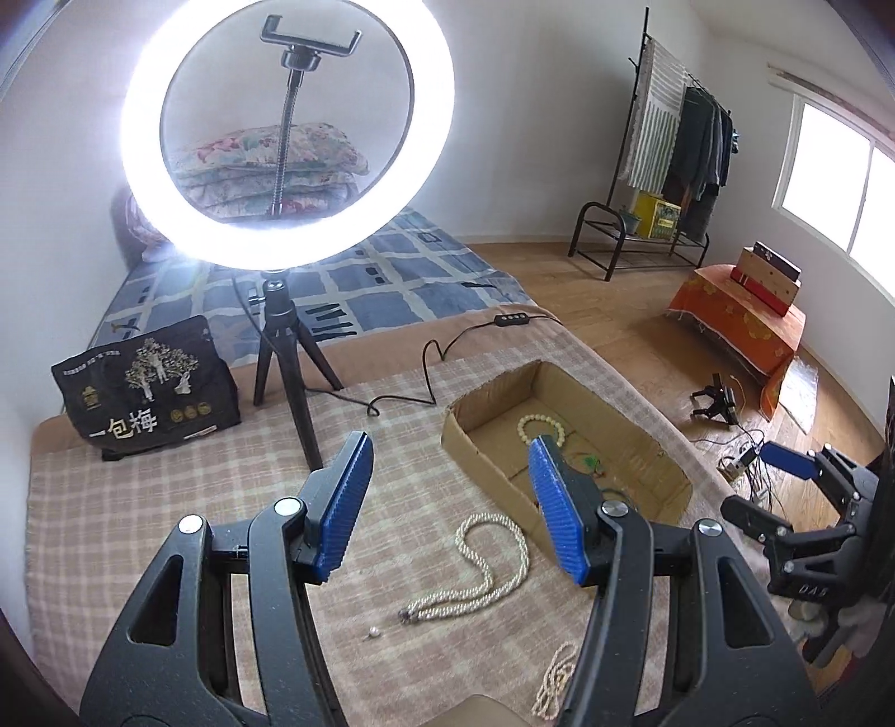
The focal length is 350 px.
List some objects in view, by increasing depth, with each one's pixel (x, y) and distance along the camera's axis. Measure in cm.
1. pearl necklace: [443, 603], 24.5 cm
2. cardboard box: [480, 433], 40.3 cm
3. floral folded quilt: [231, 176], 70.6 cm
4. striped towel: [650, 142], 140.6 cm
5. yellow box: [660, 218], 174.5 cm

